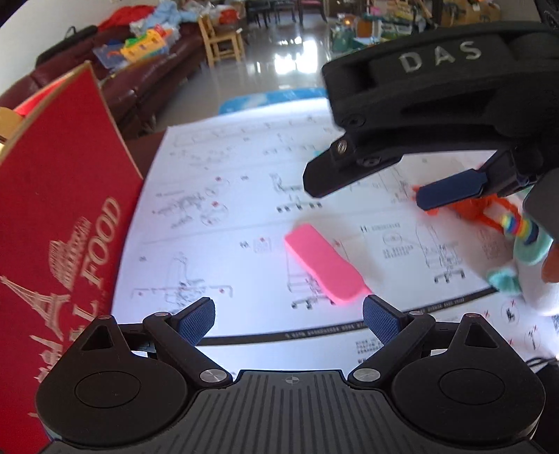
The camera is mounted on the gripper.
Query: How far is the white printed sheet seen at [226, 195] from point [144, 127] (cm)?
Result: Best guess: 141.8 cm.
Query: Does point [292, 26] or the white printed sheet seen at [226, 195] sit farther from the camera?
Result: That would be point [292, 26].
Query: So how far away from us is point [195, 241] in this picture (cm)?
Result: 29.3 cm or so.
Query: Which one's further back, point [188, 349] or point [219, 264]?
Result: Point [219, 264] is further away.
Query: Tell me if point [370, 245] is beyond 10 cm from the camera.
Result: Yes.
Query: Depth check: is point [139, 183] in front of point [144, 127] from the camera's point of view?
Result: Yes.
